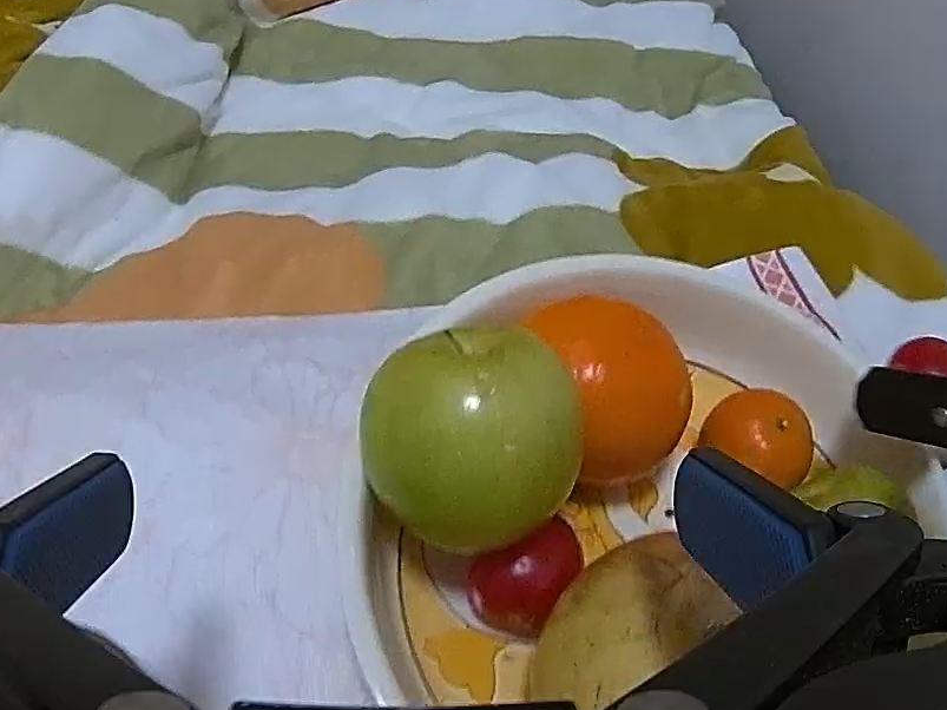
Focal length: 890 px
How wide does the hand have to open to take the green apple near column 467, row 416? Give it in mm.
About 52mm
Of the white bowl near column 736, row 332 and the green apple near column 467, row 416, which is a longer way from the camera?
The white bowl
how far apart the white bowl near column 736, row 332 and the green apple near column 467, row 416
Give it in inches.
About 5.4in
